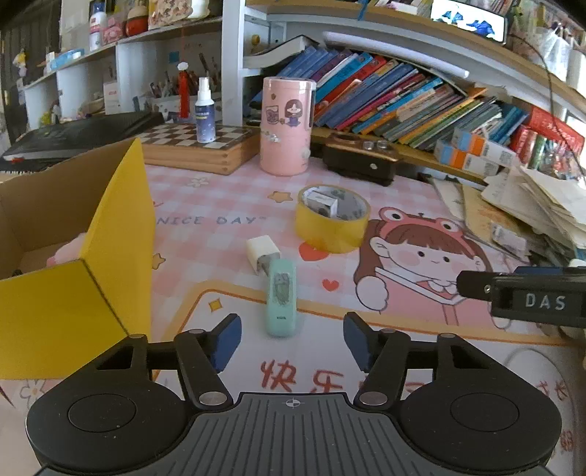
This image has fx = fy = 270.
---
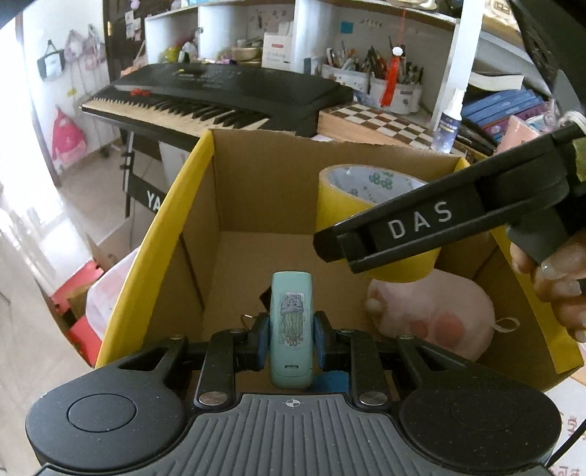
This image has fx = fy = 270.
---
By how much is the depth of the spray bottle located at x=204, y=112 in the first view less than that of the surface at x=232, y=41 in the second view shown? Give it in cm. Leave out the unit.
39.3
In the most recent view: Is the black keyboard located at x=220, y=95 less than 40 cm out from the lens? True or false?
false
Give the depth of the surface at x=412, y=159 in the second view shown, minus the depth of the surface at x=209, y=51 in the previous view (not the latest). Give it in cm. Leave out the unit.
-45.1
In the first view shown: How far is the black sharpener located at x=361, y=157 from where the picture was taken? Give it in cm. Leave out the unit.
44.1
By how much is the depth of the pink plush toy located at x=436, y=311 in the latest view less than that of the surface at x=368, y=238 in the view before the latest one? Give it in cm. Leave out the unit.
18.0
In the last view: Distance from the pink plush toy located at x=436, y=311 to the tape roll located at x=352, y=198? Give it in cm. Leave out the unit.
9.1
